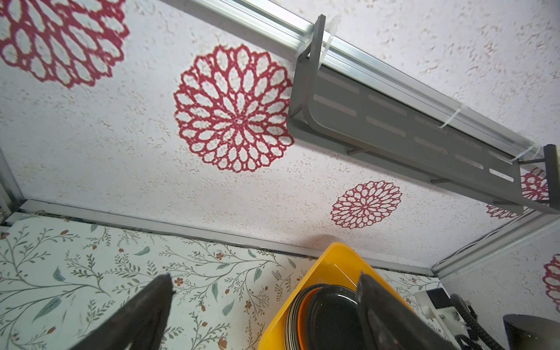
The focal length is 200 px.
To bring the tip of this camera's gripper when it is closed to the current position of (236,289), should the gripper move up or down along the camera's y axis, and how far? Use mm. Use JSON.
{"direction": "down", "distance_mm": 173}

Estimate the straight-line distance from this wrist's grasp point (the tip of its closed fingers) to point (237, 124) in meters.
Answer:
0.28

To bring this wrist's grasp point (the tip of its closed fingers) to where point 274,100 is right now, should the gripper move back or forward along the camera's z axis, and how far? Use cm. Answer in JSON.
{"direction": "forward", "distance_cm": 21.6}

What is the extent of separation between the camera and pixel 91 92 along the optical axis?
286 mm

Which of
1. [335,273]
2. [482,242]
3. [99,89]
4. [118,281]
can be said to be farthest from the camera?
[482,242]

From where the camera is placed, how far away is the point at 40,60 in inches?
10.11

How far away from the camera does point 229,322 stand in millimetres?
361

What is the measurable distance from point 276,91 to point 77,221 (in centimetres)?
44.6

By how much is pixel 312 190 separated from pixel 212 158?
229 mm

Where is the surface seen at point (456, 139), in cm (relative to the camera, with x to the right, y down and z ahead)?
(31.6, -5.3, 31.9)

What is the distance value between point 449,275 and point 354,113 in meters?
0.78

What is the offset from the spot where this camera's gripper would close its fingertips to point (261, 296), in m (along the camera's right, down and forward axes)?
(-0.003, 0.191, 0.318)

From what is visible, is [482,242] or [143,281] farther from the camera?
[482,242]

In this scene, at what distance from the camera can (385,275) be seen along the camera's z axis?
0.58 m

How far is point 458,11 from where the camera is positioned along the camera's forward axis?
9.73 inches

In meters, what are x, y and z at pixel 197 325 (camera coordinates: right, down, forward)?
(-0.115, 0.248, 0.341)

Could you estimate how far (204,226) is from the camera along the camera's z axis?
0.49 m

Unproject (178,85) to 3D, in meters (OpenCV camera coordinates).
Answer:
(-0.125, -0.121, 0.288)

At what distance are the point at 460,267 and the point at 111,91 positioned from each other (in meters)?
1.03

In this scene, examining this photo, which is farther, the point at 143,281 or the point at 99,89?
the point at 143,281

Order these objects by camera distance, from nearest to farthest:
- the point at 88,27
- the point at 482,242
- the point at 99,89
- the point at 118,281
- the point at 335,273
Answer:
1. the point at 88,27
2. the point at 99,89
3. the point at 118,281
4. the point at 335,273
5. the point at 482,242

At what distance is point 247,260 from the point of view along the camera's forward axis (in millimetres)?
457

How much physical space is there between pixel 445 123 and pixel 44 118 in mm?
625

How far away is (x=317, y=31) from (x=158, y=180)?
361mm

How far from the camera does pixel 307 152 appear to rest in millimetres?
379

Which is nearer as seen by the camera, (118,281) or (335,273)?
(118,281)

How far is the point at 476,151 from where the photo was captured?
33.1cm
